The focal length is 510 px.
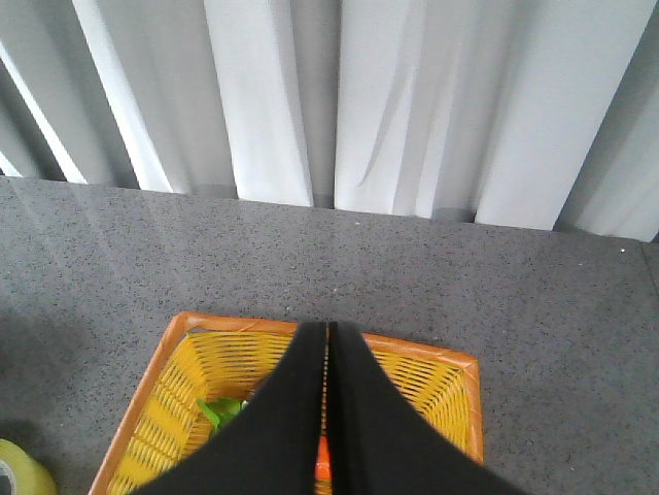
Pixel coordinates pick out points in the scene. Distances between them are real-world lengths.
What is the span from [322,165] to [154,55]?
0.224 metres

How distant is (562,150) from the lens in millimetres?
533

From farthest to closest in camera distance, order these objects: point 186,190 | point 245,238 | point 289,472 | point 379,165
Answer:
point 186,190, point 245,238, point 379,165, point 289,472

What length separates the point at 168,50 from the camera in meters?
0.546

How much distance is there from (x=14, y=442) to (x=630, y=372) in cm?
60.1

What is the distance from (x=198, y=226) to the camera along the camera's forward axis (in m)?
0.643

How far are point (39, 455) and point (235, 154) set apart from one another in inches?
14.47

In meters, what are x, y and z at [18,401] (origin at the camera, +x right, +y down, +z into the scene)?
(-0.301, 0.162, 0.499)

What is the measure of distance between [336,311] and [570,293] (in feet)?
0.880

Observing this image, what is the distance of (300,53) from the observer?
509 millimetres

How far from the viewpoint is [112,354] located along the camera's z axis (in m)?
0.531

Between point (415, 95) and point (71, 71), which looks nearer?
point (415, 95)

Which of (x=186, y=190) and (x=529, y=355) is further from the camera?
(x=186, y=190)

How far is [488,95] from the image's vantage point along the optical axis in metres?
0.535

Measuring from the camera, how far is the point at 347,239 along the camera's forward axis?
62.9 centimetres

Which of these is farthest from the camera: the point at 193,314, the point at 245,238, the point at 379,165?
the point at 245,238

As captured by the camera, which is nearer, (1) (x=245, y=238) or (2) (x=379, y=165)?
(2) (x=379, y=165)

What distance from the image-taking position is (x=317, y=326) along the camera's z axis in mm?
109

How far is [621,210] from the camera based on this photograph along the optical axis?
0.598 meters

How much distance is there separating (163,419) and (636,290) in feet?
1.722

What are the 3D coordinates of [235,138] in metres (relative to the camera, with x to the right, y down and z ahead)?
(-0.107, -0.114, 0.598)

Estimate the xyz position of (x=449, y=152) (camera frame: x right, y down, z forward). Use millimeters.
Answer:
(142, -96, 584)

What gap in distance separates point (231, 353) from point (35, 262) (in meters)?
0.294
